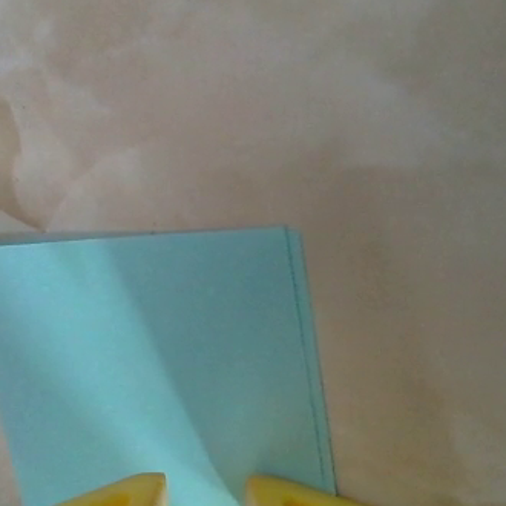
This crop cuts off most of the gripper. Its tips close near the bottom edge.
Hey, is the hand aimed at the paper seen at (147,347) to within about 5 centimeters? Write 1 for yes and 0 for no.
1
